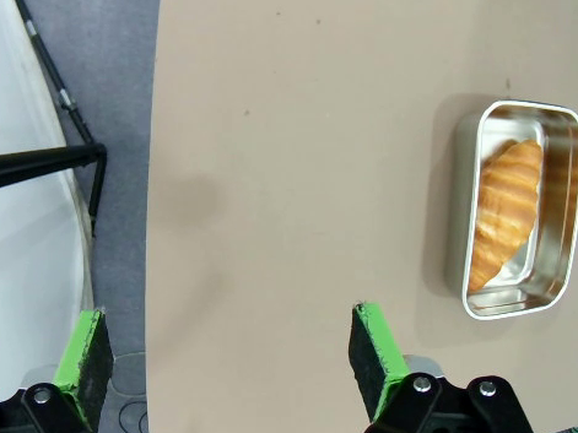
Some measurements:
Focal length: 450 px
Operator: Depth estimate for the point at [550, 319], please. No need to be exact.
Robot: 44 cm.
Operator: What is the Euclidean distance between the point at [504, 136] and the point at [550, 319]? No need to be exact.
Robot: 22 cm.
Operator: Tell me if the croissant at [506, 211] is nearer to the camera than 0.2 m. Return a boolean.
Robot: False
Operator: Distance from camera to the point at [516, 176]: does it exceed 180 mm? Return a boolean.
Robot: True
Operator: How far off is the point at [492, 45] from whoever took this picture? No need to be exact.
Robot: 37 cm.
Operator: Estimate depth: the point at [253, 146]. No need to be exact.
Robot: 35 cm.
